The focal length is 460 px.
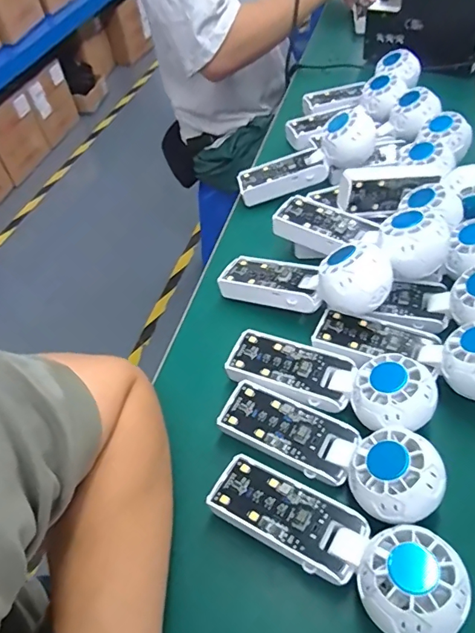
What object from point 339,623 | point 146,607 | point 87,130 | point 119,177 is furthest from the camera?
point 87,130

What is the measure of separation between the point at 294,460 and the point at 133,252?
5.447 feet

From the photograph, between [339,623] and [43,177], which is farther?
[43,177]

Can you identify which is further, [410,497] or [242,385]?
[242,385]

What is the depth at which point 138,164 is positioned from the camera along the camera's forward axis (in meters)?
1.817

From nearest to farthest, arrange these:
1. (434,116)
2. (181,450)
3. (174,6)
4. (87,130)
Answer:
(181,450) < (434,116) < (174,6) < (87,130)

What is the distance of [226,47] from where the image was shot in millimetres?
790

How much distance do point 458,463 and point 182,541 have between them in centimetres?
22.4

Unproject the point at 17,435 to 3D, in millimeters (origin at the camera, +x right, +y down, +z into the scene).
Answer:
(-101, 55, 210)

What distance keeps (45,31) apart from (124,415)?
2.169m

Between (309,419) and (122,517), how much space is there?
155 mm

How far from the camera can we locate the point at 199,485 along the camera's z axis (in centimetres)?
35.7

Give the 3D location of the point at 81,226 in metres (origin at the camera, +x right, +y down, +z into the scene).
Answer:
(-0.606, -0.345, 1.828)

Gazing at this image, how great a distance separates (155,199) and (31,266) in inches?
21.19

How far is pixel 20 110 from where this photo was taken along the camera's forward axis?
198.6cm

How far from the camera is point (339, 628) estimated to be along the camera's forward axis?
11.32 inches

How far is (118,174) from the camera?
5.973 ft

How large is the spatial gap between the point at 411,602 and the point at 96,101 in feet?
8.900

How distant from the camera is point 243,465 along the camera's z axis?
34.0 cm

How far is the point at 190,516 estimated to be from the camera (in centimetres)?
34.1

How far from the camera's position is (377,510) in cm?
29.2

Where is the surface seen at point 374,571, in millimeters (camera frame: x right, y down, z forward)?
(81, 151, 258)

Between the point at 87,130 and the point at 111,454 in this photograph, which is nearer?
the point at 111,454
